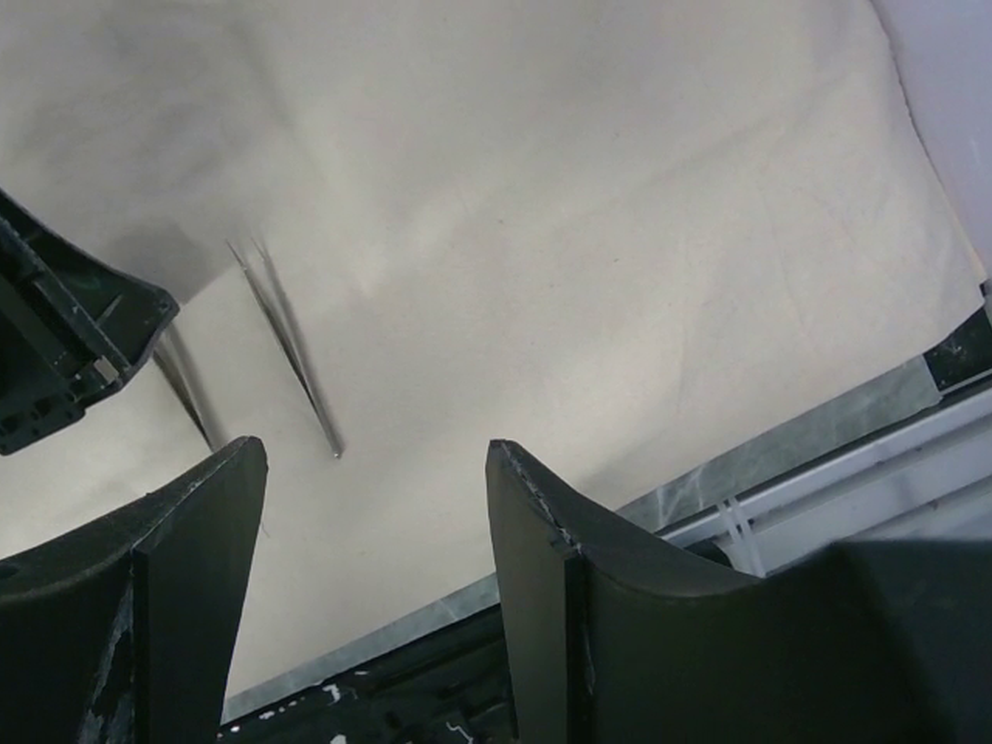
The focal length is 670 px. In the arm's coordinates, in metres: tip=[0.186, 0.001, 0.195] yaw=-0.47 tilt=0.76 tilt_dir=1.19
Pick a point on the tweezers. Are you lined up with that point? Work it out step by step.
Tweezers: pixel (290, 334)
Going straight down, the gripper lands at: (423, 364)
Gap right in the image ≈ -0.067 m
Gap up in the image ≈ 0.015 m
Image right, in the arm's axes = (cos(yaw), sin(yaw)) = (cos(-0.47), sin(-0.47)) = (0.892, -0.453)
Image up, in the arm's axes = (-sin(yaw), cos(yaw)) = (0.453, 0.892)
Move = gap right · image right + gap up · image up = -0.067 · (0.892, -0.453) + 0.015 · (0.453, 0.892) = (-0.053, 0.044) m
Target = tip + move = (0.186, 0.001) + (-0.053, 0.044) = (0.133, 0.045) m
Length of the move = √((-0.053)² + 0.044²) = 0.069 m
Lined up (within 0.02 m)? 0.069 ≥ 0.02, so no
